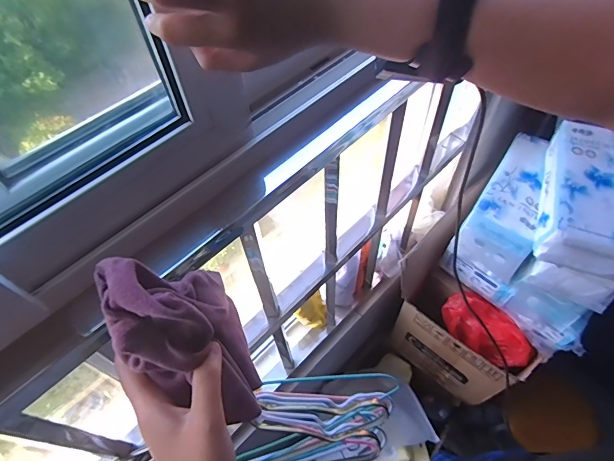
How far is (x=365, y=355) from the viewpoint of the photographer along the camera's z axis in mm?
1171

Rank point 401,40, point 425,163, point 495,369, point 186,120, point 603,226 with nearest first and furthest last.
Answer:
point 401,40, point 186,120, point 603,226, point 425,163, point 495,369

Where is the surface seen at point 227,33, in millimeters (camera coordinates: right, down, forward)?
(-47, -116, 235)

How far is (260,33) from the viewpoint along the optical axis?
0.812 feet

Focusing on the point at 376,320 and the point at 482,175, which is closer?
the point at 482,175

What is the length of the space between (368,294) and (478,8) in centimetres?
76.0

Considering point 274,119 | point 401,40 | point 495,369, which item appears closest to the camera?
point 401,40

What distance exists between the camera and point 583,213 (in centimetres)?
62.4

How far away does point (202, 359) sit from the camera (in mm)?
251

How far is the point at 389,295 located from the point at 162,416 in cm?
89.0

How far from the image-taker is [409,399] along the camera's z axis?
102.8 centimetres

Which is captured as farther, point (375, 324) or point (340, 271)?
point (375, 324)

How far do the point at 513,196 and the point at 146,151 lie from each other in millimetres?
656

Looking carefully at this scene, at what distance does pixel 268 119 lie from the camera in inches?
15.11

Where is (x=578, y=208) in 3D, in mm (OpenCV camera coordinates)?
(431, -35, 630)

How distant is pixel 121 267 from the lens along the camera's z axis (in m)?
0.234

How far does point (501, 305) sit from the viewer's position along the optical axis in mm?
854

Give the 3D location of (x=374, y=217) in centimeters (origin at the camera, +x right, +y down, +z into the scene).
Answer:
(12.3, -2.4, 71.7)

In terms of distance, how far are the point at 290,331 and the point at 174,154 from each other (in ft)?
1.989

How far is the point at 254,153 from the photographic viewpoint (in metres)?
0.401

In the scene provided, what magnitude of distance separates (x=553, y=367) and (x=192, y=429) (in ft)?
4.790

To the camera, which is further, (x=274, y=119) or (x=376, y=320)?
(x=376, y=320)

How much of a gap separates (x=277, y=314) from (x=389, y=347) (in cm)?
66.5
